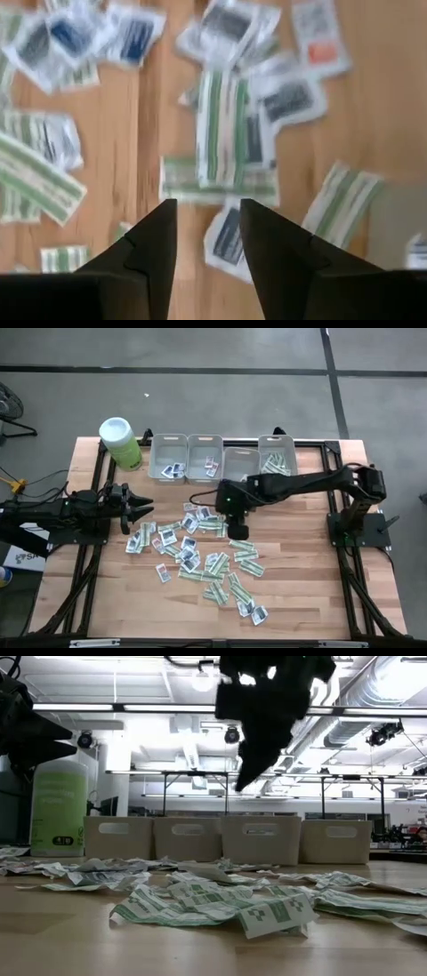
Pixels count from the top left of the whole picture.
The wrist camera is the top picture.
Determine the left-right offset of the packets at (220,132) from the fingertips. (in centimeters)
right: 1.6 cm

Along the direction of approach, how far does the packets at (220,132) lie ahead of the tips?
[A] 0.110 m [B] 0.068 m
[A]

